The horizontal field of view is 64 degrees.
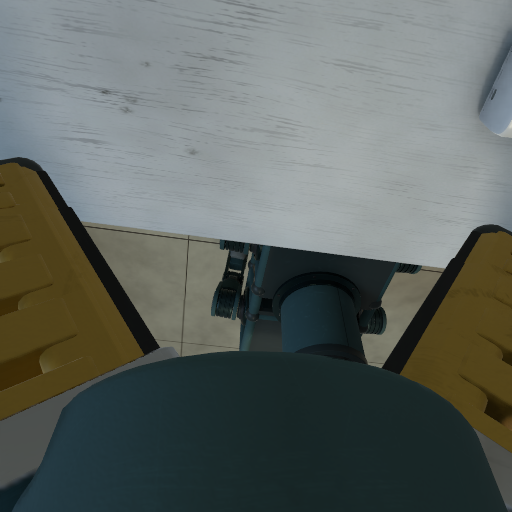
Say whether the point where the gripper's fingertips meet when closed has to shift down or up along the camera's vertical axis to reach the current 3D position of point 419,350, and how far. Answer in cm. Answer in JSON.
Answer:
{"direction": "down", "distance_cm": 2.3}

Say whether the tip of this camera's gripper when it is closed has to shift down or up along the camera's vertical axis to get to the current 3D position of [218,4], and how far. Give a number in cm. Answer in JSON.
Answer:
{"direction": "up", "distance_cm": 19.0}

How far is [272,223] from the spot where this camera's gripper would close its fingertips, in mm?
340

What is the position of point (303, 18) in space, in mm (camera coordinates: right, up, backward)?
(38, 188, -323)

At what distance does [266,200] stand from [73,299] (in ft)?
1.232

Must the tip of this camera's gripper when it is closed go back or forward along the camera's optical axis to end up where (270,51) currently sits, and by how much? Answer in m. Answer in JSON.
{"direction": "forward", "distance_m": 0.221}

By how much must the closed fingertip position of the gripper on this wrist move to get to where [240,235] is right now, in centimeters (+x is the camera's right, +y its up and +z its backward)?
(-1.9, 1.8, -35.1)

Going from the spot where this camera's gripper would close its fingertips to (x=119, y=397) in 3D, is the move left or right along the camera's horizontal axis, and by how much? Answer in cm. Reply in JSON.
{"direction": "left", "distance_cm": 1.7}

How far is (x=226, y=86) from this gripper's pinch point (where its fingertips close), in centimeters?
28.2

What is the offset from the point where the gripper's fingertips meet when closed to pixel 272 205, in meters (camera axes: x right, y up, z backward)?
(0.016, 0.049, -0.323)

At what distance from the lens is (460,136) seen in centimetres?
38.6

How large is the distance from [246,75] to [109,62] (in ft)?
0.384

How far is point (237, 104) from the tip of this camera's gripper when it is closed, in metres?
0.284

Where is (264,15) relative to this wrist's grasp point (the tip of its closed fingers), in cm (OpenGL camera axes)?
(0.5, 18.5, -20.4)

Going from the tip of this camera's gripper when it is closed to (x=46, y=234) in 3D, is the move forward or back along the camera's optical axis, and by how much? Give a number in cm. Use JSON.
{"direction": "back", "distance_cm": 3.8}

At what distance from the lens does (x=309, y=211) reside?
1.461 ft

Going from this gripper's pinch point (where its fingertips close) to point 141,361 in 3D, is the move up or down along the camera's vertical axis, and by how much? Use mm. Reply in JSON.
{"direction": "down", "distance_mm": 21}

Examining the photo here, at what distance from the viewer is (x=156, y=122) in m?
0.381

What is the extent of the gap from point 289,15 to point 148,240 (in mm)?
1202

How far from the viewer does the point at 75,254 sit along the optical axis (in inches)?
3.10
